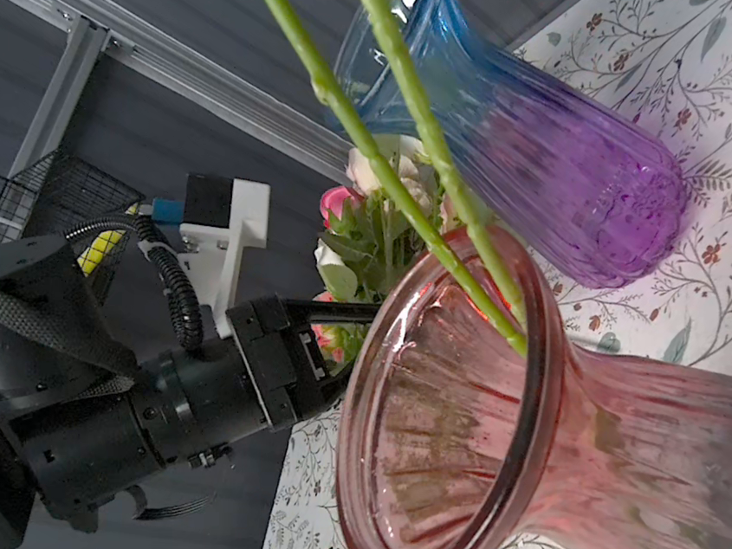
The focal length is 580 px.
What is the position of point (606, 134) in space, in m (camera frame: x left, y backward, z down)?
(-0.141, -0.329, -0.078)

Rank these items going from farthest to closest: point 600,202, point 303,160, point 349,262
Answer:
point 303,160, point 349,262, point 600,202

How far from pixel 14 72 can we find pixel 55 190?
0.14 m

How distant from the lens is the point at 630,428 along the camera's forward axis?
16.2 centimetres

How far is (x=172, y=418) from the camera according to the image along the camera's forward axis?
1.088ft

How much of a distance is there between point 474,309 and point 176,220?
0.23 meters

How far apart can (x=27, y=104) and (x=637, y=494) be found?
34.21 inches

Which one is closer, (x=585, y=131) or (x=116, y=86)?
(x=585, y=131)

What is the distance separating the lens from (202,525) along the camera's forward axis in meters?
0.82

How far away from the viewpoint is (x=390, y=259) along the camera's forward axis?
65.2 cm

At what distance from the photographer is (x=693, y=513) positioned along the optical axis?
0.551 ft

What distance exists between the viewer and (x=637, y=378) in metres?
0.18

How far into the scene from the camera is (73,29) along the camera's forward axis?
2.877ft

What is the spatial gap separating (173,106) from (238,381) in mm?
680

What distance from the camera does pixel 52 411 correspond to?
1.076ft

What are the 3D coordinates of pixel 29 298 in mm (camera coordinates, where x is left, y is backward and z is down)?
(141, -299, 12)

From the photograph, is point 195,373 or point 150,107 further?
point 150,107

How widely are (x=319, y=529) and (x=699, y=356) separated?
1.600 feet

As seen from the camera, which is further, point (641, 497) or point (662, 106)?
point (662, 106)

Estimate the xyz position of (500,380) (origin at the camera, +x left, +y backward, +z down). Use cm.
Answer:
(-4.9, -20.8, 3.7)

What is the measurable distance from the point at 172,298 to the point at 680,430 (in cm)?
27.9

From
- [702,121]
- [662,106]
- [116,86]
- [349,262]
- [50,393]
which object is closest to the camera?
[50,393]

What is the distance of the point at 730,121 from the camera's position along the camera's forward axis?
355 mm
